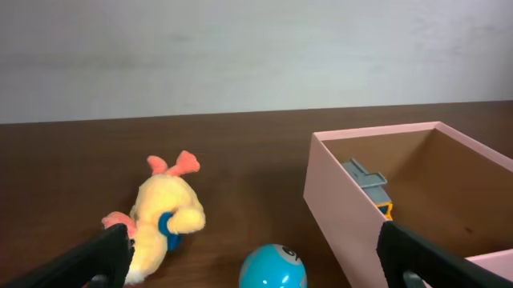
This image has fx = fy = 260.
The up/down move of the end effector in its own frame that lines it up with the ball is 4.2 inches down.
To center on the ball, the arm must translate right.
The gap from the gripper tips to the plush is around 7.8 inches.
